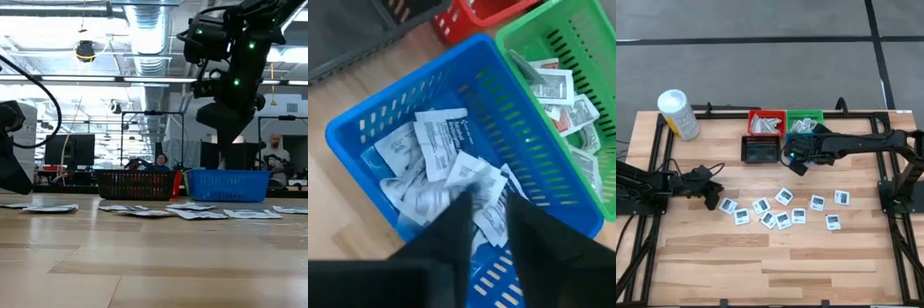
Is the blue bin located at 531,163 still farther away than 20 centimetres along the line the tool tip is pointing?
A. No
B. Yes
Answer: A
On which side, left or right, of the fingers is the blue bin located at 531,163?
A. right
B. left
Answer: A
